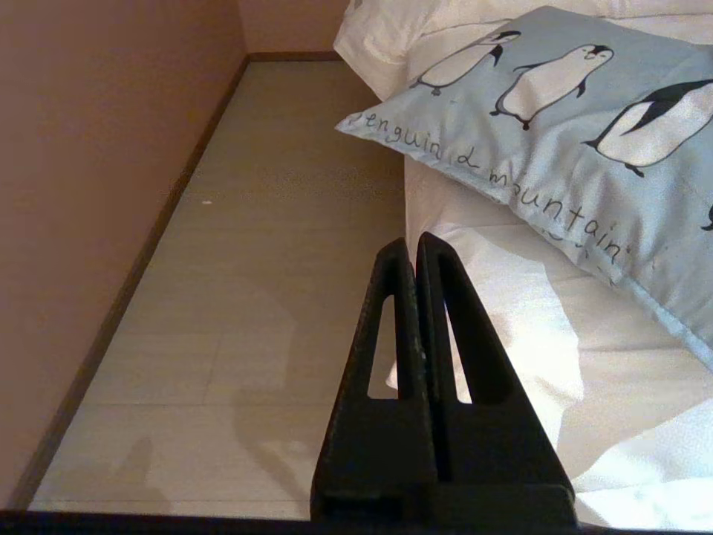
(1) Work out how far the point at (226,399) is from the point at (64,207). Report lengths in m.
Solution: The distance is about 0.528 m.
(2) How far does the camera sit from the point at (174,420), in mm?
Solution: 1025 mm or so.
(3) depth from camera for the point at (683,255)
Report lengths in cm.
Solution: Roughly 34.7 cm from the viewpoint.
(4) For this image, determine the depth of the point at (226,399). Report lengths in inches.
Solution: I'd say 41.4 in.
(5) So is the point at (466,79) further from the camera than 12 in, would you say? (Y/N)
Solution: Y
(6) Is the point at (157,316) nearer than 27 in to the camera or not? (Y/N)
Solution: N
